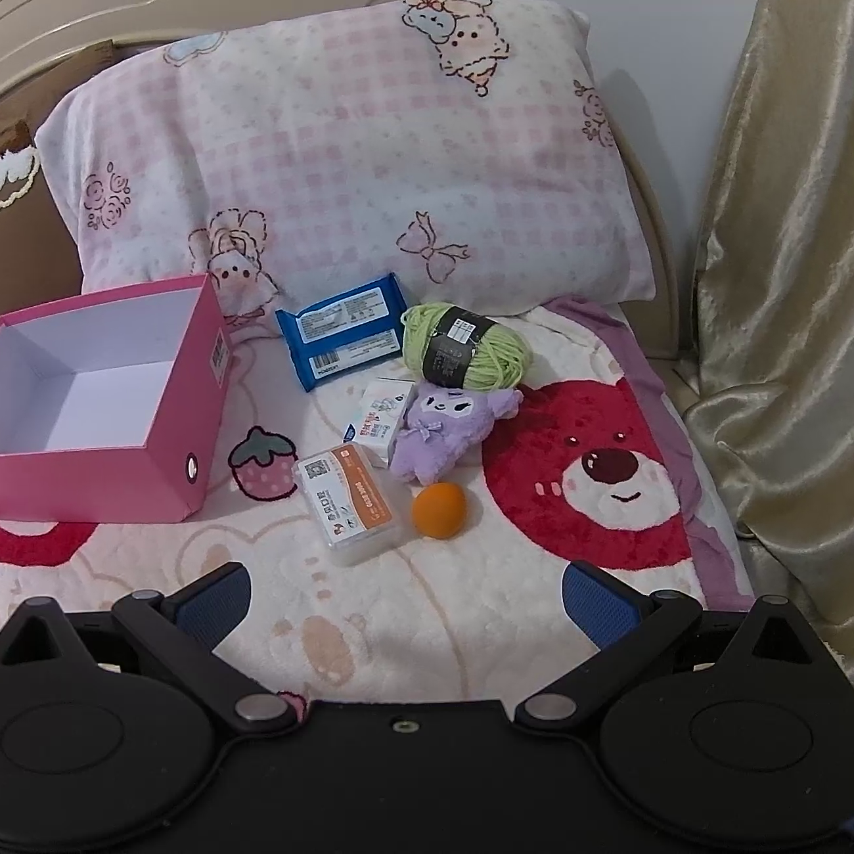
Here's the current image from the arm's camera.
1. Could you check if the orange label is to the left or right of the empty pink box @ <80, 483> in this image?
right
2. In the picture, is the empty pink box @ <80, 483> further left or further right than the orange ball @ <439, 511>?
left
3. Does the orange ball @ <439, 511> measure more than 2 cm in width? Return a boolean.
true
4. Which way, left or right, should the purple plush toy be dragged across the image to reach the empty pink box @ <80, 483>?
left
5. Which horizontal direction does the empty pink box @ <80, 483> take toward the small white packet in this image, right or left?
right
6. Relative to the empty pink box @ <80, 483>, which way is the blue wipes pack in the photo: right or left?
right
